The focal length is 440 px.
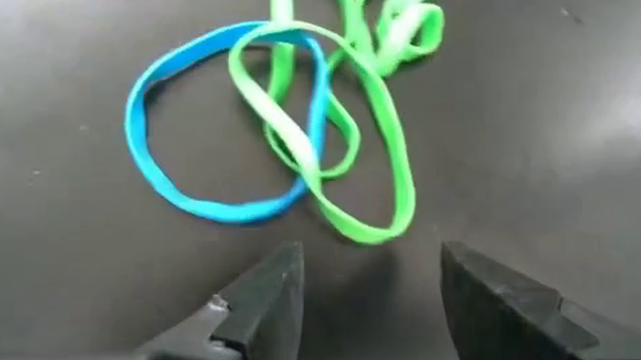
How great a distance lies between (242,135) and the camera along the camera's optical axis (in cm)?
13.0

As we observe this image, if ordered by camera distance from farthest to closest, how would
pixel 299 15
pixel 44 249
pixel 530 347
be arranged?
pixel 299 15
pixel 44 249
pixel 530 347

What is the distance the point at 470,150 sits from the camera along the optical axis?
0.137 meters

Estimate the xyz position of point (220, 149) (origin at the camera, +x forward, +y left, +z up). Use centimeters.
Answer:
(12.9, 3.0, 0.9)

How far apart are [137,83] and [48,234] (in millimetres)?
49

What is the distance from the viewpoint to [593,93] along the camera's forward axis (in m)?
0.146

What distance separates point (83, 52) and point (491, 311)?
13.0cm

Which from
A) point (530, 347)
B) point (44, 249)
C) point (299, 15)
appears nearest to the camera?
point (530, 347)

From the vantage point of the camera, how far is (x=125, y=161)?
12.6cm

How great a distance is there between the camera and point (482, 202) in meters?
0.135

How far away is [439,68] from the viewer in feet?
0.464

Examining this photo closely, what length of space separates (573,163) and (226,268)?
0.375 ft

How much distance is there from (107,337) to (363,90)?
102 mm

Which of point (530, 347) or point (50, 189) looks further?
point (50, 189)

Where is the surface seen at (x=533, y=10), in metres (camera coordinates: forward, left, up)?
(0.150, -0.073, 0.058)

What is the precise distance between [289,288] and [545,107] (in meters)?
0.108

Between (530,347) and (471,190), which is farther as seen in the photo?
(471,190)

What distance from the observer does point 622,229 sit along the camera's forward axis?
5.45 inches

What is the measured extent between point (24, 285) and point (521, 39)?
0.169m

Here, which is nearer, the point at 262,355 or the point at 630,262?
the point at 262,355

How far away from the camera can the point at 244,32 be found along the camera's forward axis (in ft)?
0.430

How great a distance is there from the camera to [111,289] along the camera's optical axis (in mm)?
119

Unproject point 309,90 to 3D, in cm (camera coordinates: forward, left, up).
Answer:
(13.4, 0.3, 2.7)
